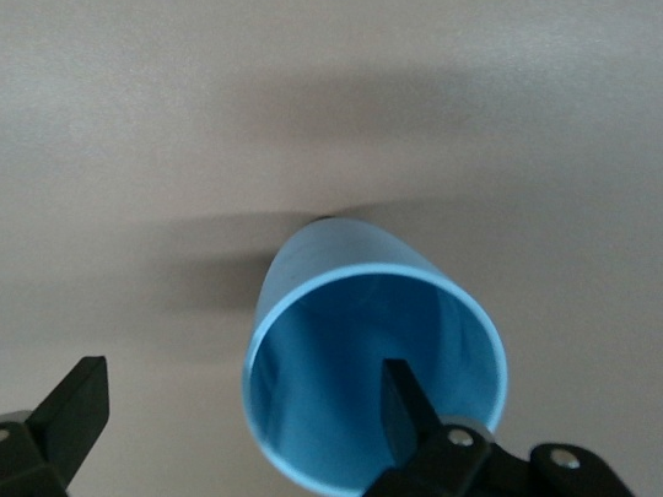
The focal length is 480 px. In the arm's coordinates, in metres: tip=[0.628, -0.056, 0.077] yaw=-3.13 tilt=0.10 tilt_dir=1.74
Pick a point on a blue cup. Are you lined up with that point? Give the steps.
Blue cup: at (350, 300)
Going straight down, the gripper lands at: (251, 305)
Error right in the picture ≈ 0.049 m
Error up in the picture ≈ 0.003 m
Picture right, in the arm's axes = (cos(yaw), sin(yaw)) = (cos(-3.13), sin(-3.13)) = (-1.000, -0.012)
Picture up, in the arm's axes = (-sin(yaw), cos(yaw)) = (0.012, -1.000)
Move = error right * picture right + error up * picture up = 0.049 * (-1.000, -0.012) + 0.003 * (0.012, -1.000) = (-0.049, -0.004) m
New position = tip + move = (0.628, -0.056) + (-0.049, -0.004) = (0.579, -0.060) m
Length of the move = sqrt((-0.049)^2 + (-0.004)^2) = 0.049 m
Lined up (within 0.02 m)? 0.049 >= 0.02, so no
